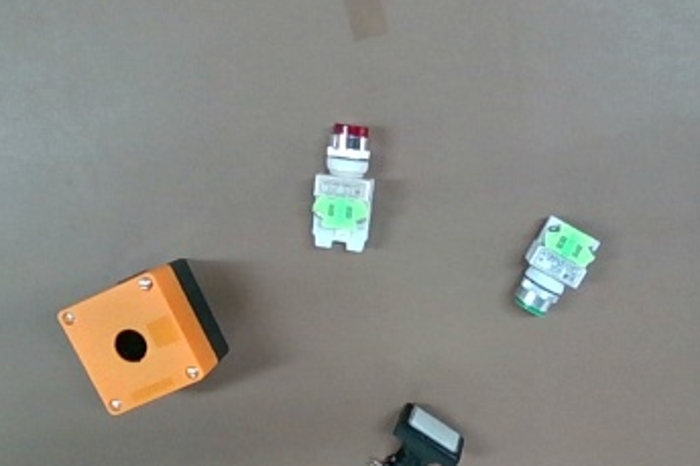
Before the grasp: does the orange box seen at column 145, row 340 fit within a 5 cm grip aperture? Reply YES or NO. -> NO
